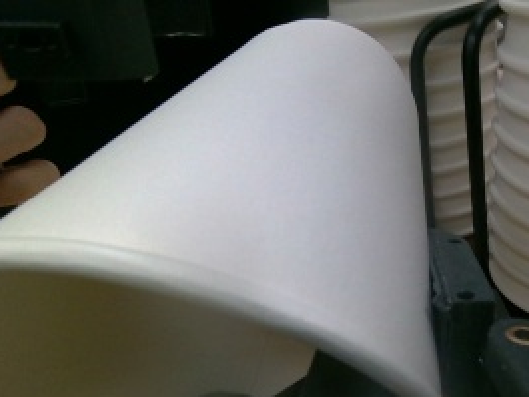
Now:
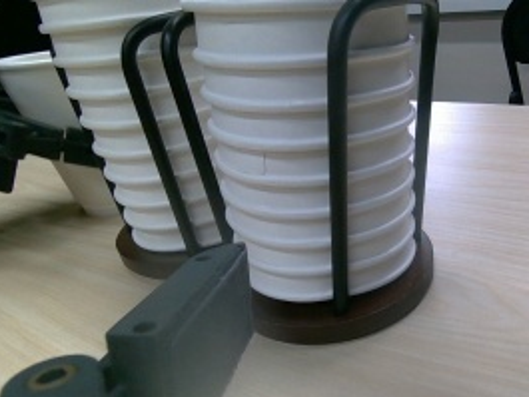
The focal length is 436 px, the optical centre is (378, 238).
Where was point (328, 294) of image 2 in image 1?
out of view
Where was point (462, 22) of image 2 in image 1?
out of view
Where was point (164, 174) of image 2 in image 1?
[424, 170]
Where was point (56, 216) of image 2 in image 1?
hidden
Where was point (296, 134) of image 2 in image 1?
out of view
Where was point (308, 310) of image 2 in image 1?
out of view
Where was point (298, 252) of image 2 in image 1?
out of view
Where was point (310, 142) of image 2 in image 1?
out of view
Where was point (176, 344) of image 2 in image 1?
on the gripper
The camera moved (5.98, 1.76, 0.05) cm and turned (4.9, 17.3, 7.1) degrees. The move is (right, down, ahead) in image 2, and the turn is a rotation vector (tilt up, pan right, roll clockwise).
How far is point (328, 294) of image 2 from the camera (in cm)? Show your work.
In image 1: out of view, so can't triangulate
Estimated depth ≈ 18.6 cm
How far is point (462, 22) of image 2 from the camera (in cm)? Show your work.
In image 1: out of view, so can't triangulate
Estimated depth ≈ 146.6 cm
